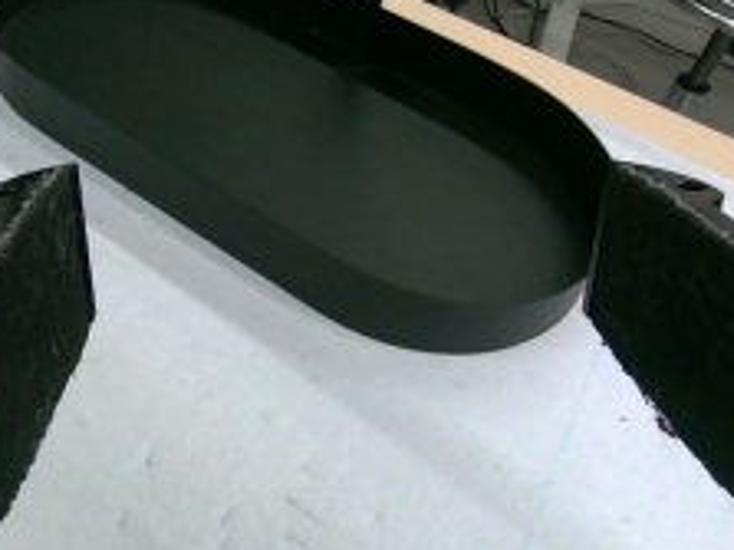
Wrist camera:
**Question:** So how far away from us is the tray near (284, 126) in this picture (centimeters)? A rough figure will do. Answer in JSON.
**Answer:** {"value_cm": 32}

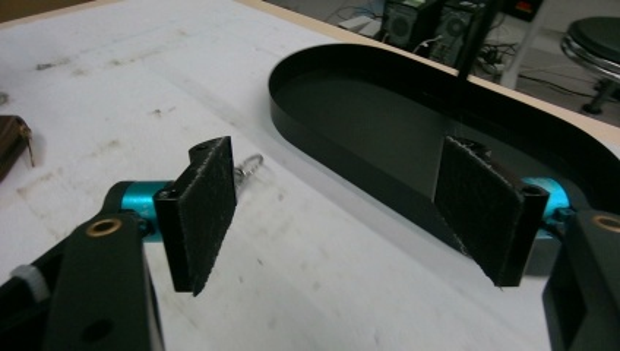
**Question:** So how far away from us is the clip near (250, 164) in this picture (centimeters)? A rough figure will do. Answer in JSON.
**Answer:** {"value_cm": 26}

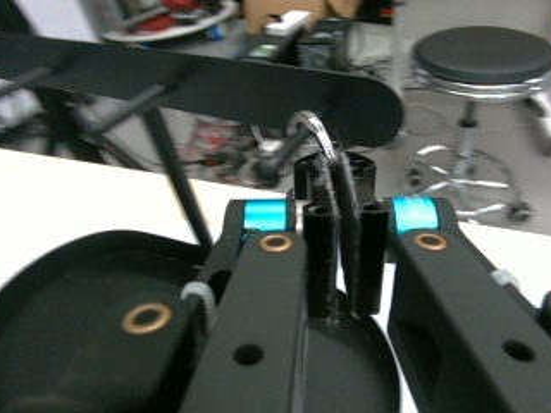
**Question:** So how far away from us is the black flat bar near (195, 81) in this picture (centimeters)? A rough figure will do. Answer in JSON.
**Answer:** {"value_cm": 15}

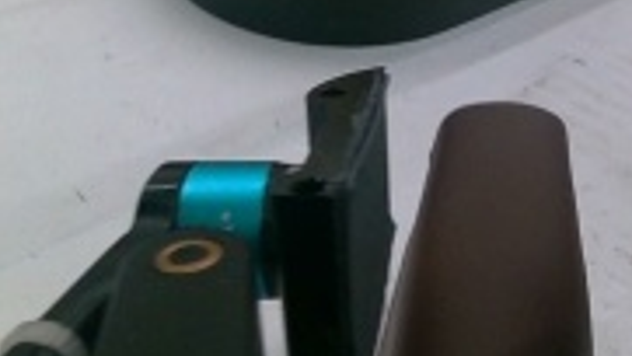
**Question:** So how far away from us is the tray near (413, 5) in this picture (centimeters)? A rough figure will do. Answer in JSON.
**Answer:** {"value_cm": 29}

